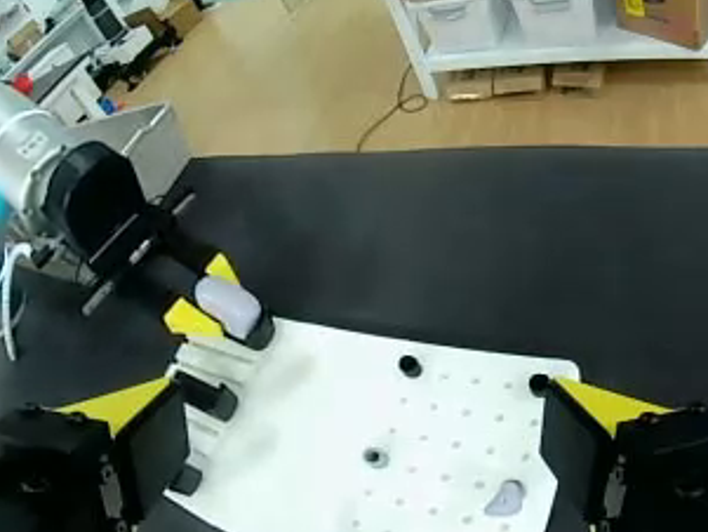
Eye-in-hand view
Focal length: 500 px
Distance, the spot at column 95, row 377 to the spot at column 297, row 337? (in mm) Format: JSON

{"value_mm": 229}

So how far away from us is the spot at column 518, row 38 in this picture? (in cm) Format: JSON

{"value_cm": 147.9}

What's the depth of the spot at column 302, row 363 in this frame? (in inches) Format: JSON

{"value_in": 13.2}

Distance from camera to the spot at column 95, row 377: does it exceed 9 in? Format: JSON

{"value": true}

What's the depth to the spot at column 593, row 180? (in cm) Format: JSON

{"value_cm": 33.1}

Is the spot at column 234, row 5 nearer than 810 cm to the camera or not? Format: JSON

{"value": true}

